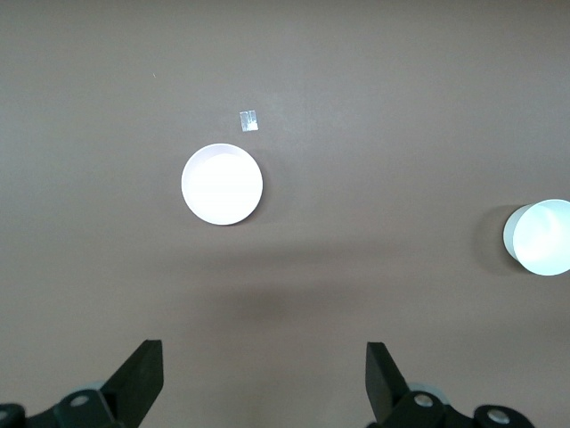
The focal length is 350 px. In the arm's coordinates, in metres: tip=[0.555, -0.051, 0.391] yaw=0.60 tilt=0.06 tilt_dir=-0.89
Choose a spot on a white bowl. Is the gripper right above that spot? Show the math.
White bowl: pixel (223, 182)
Spot straight below the gripper: (280, 220)
Offset right in the picture ≈ -0.090 m
Offset up in the picture ≈ 0.064 m
Picture right, in the arm's axes = (cos(yaw), sin(yaw)) = (cos(0.60), sin(0.60)) = (0.825, 0.565)
Picture up, in the arm's axes = (-sin(yaw), cos(yaw)) = (-0.565, 0.825)
Move = offset right · picture right + offset up · picture up = -0.090 · (0.825, 0.565) + 0.064 · (-0.565, 0.825) = (-0.110, 0.002) m
New position = tip + move = (0.555, -0.051) + (-0.110, 0.002) = (0.445, -0.049) m
Distance to move = √((-0.110)² + 0.002²) = 0.110 m
Lined up (within 0.02 m)? 0.110 ≥ 0.02, so no
